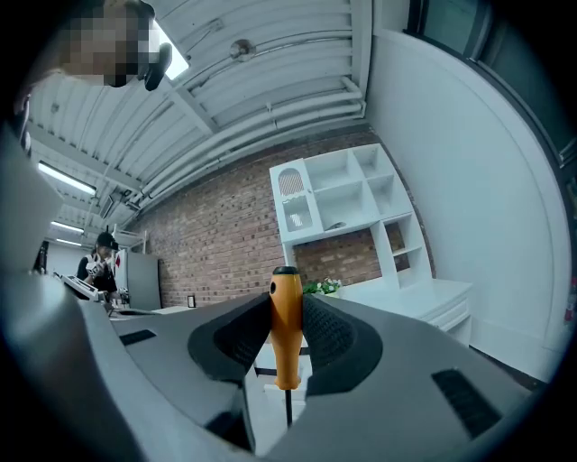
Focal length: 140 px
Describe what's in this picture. A fisheye view of a gripper holding an orange-handled tool in a room with a brick wall, white shelving, a metal ceiling with pipes, and a person in a dark cap off to the left.
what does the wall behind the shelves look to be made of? brick
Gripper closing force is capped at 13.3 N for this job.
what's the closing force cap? The closing force is capped at 13.3 N.
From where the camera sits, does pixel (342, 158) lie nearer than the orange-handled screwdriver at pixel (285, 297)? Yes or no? No
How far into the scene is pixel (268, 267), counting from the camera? Approximately 49.7 in.
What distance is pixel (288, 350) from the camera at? 3.7 in from the camera.
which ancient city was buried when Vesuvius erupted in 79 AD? Pompeii was buried, along with nearby towns such as Herculaneum.
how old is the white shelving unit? can't tell from the photo
